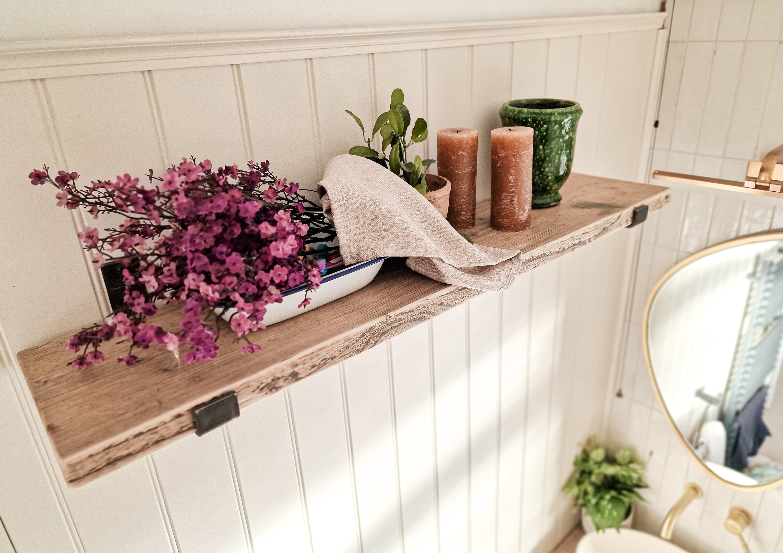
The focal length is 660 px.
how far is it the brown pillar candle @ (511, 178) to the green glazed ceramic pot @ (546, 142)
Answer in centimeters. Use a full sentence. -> The distance from the brown pillar candle @ (511, 178) to the green glazed ceramic pot @ (546, 142) is 12.2 centimetres.
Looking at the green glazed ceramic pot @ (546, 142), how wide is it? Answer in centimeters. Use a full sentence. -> The breadth of the green glazed ceramic pot @ (546, 142) is about 11.3 centimetres.
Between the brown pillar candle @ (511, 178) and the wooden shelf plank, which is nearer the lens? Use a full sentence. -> Of the wooden shelf plank and the brown pillar candle @ (511, 178), the lower depth value goes to the wooden shelf plank.
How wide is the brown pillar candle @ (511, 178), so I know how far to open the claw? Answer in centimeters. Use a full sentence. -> The width across the brown pillar candle @ (511, 178) works out to 5.9 centimetres.
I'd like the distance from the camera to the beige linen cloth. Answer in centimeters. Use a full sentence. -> Looking through the camera, the beige linen cloth is about 80.1 centimetres away.
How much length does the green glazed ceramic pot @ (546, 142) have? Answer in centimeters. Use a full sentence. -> Measured along its longest side, the green glazed ceramic pot @ (546, 142) is about 16.9 centimetres.
